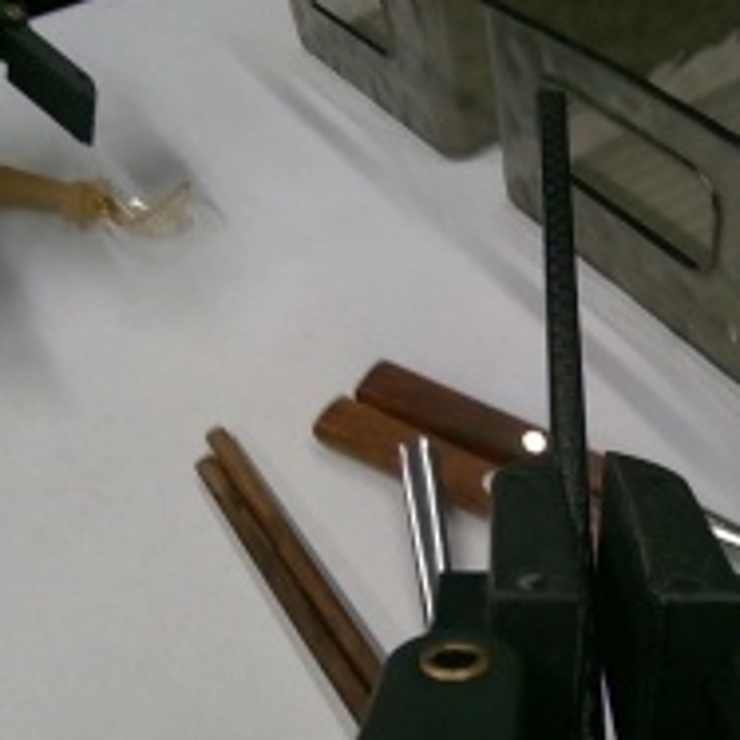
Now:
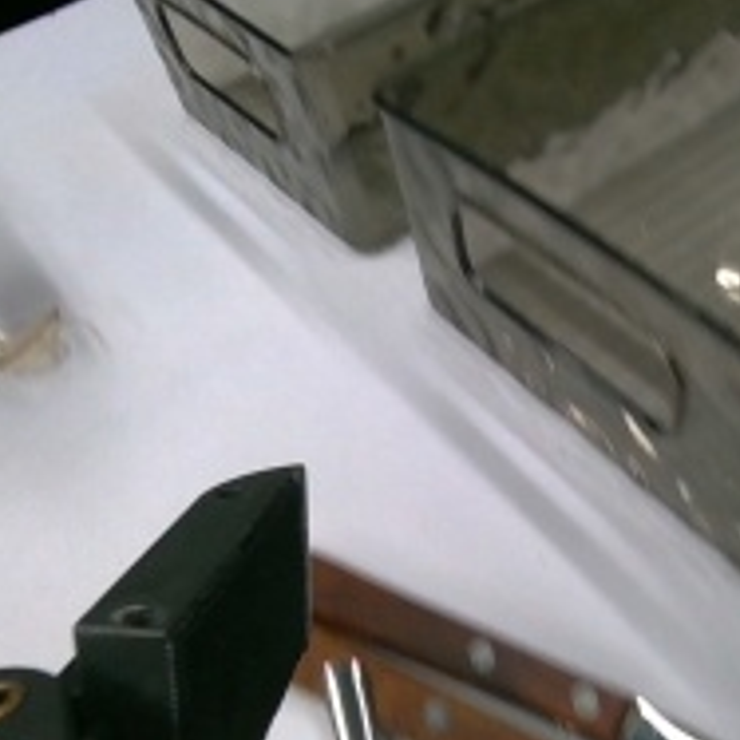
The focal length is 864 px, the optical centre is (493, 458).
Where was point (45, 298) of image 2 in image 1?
[177, 175]
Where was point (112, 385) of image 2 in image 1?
[231, 247]
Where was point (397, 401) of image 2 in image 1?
[475, 268]
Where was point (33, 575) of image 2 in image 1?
[159, 380]
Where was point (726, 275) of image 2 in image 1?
out of view
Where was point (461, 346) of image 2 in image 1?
[532, 230]
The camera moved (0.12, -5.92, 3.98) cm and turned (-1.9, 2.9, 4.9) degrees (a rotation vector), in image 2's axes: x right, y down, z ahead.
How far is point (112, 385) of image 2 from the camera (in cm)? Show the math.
Match in image 1: (231, 247)
Lens distortion: small
Without the rotation = (231, 247) rotated by (1.9, -2.9, -4.9) degrees = (161, 238)
Parallax in y = 238 − 385 = -147 px
Pixels from centre = 238 − 458 = -220 px
Depth = (focal length × move down − pixels from centre × move ahead) ÷ parallax = (864 × (-5.92) − (-220) × 3.98) ÷ (-147) = (-5114.88 − (-875.6)) ÷ (-147) = -4239.28 ÷ (-147) = 28.8 cm
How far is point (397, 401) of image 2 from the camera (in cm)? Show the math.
Match in image 1: (475, 268)
Lens distortion: small
Without the rotation = (475, 268) rotated by (1.9, -2.9, -4.9) degrees = (413, 241)
Parallax in y = 241 − 401 = -160 px
Pixels from centre = 241 − 458 = -217 px
Depth = (focal length × move down − pixels from centre × move ahead) ÷ parallax = (864 × (-5.92) − (-217) × 3.98) ÷ (-160) = (-5114.88 − (-863.66)) ÷ (-160) = -4251.22 ÷ (-160) = 26.6 cm
